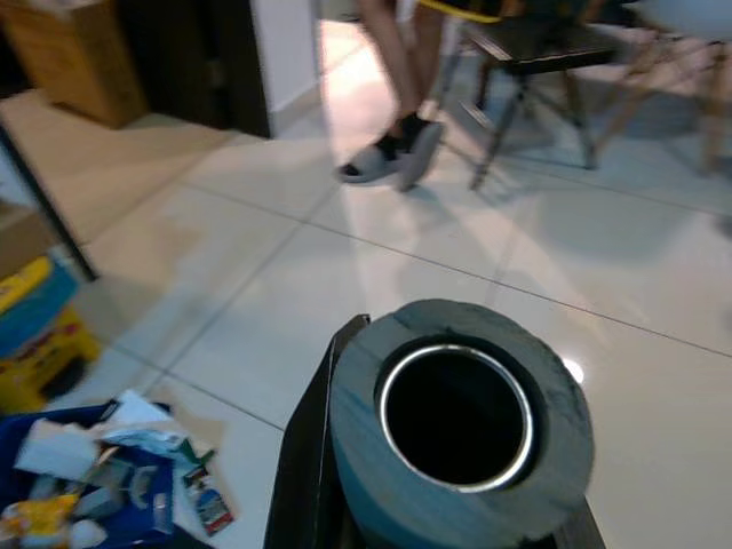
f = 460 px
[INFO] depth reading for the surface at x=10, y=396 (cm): 87
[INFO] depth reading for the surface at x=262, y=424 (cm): 92
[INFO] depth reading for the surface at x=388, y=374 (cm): 6
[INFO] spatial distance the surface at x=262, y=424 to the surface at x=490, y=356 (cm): 94
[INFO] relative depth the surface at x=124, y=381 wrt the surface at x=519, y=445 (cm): 92
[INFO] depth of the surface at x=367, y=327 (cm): 7
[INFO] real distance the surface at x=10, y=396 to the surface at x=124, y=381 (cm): 19
